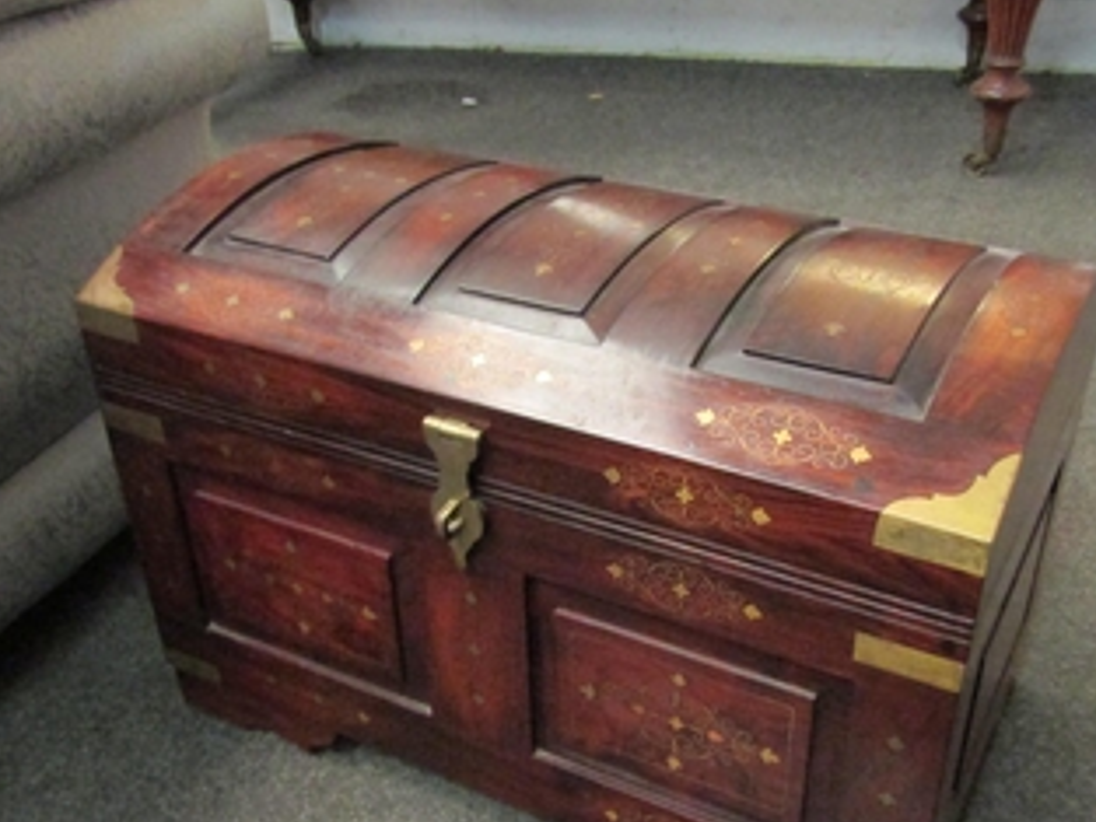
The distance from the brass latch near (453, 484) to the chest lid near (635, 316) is 18.3 centimetres.
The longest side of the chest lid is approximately 70.7 centimetres.
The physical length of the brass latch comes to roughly 11.3 centimetres.
